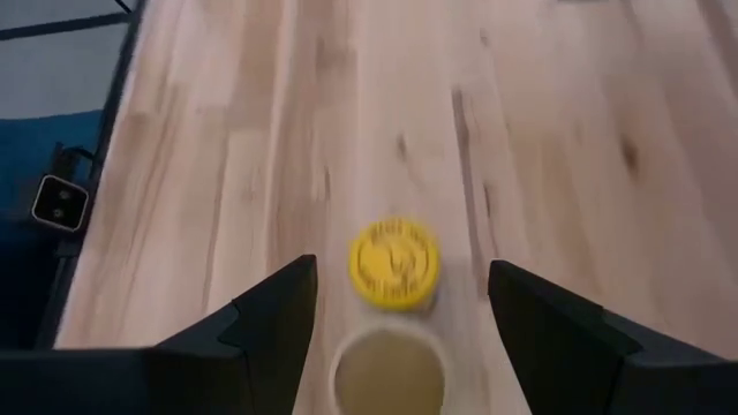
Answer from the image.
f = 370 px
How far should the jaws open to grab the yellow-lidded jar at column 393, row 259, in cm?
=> 4.7 centimeters.
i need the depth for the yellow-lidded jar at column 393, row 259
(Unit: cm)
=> 19.1 centimeters.
